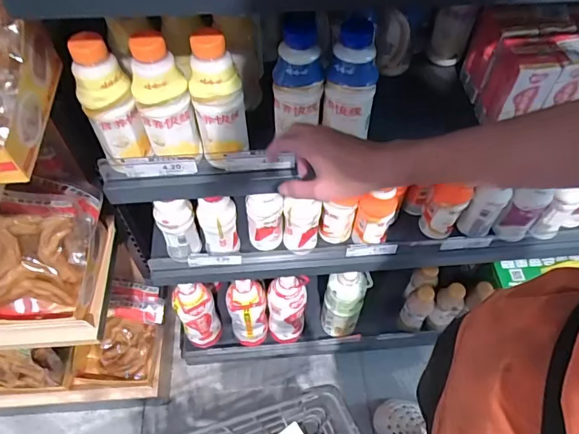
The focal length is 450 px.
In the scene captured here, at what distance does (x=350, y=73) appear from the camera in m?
0.55

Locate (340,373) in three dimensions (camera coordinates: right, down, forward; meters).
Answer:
(0.143, 0.442, 1.278)

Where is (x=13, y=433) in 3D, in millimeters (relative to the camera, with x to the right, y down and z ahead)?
(-721, 566, 1187)

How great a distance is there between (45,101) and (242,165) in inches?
10.10

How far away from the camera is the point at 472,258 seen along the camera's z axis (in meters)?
0.93

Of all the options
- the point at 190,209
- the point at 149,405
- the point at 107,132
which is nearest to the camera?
the point at 107,132

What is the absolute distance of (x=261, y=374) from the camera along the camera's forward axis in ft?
4.17

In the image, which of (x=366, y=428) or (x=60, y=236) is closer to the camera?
(x=60, y=236)

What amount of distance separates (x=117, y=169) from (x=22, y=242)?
0.22 meters

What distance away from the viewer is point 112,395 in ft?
3.60

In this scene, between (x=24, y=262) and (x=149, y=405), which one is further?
(x=149, y=405)

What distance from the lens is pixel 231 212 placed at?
796 millimetres

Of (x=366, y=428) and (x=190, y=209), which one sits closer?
(x=190, y=209)

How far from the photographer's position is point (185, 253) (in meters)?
0.86

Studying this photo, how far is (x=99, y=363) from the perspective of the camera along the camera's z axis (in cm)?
113.9

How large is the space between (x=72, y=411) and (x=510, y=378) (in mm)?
1172

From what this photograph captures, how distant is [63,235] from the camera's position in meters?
0.71

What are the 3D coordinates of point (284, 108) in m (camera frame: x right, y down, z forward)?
(-0.006, -0.144, 0.604)

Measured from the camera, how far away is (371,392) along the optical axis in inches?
50.04

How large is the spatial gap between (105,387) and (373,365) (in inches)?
27.81

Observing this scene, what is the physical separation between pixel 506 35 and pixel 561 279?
1.270 ft

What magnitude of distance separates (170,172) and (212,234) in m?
0.20

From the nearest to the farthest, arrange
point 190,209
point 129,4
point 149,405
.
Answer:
point 129,4
point 190,209
point 149,405
